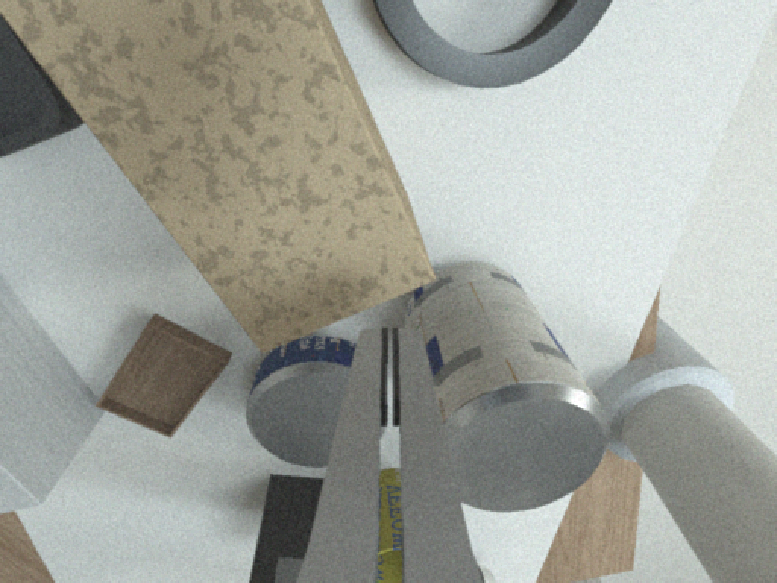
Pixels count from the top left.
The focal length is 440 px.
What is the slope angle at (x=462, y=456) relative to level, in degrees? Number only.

0

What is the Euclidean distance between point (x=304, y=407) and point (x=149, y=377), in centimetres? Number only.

10.5

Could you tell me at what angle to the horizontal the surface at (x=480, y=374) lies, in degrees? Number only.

90

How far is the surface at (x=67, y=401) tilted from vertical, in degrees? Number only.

0

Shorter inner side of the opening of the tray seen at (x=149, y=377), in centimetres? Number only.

4.6

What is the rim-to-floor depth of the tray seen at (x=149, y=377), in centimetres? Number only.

0.8

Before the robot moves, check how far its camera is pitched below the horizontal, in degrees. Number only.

60

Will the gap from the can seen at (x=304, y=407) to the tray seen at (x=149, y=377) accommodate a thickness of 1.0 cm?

Yep

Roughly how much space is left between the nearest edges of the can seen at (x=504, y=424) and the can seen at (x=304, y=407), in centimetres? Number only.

2.5

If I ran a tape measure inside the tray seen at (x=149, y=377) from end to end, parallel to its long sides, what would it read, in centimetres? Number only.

7.4

